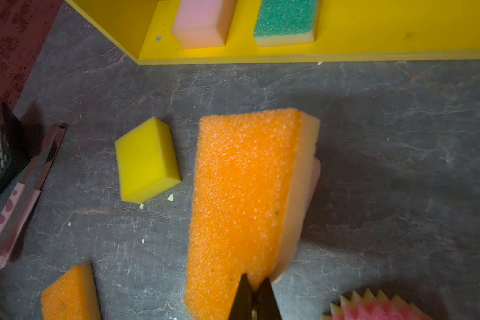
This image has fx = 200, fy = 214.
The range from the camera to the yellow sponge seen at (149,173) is 240 mm.
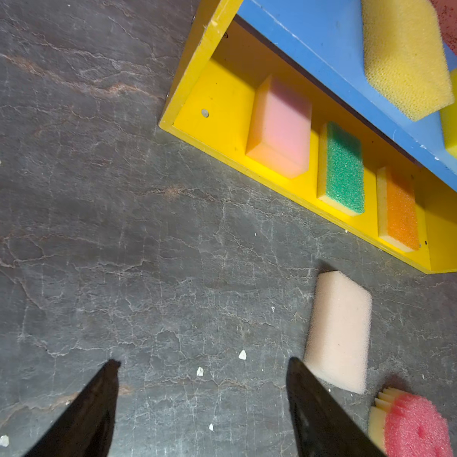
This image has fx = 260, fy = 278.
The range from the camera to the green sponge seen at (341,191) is 341 mm.
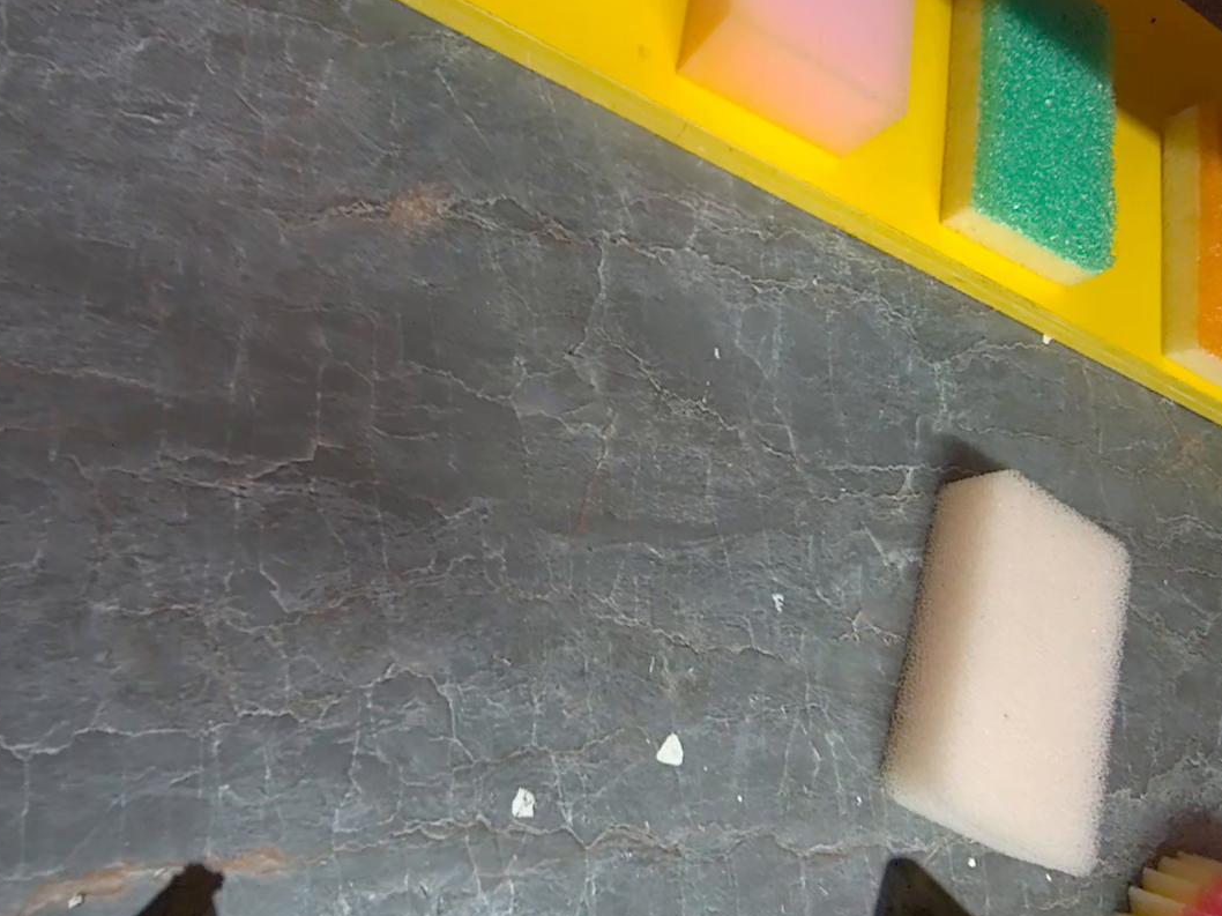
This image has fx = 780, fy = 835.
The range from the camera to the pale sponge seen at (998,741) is 250 mm.
